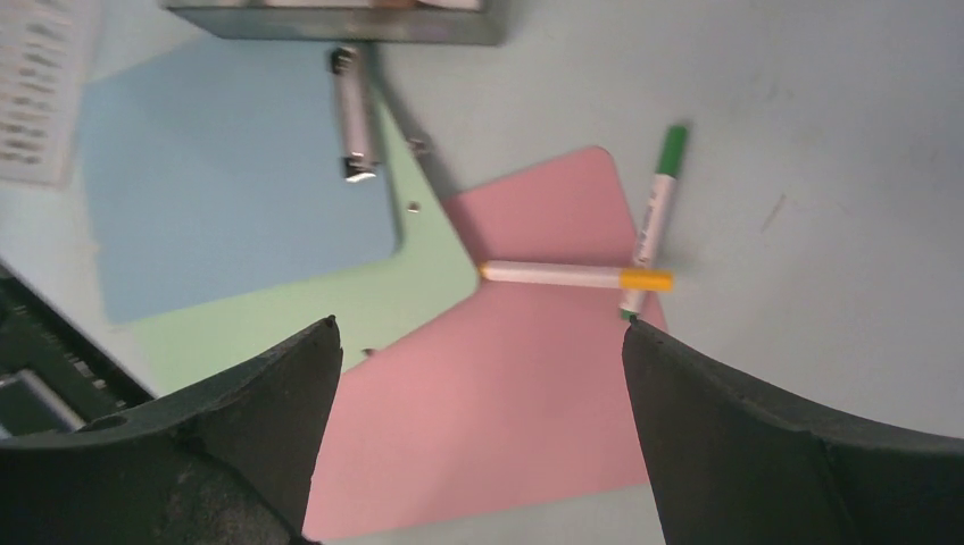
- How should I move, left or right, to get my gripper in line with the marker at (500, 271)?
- Should be right.
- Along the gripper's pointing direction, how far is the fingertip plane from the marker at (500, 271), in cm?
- The marker at (500, 271): 12.3 centimeters.
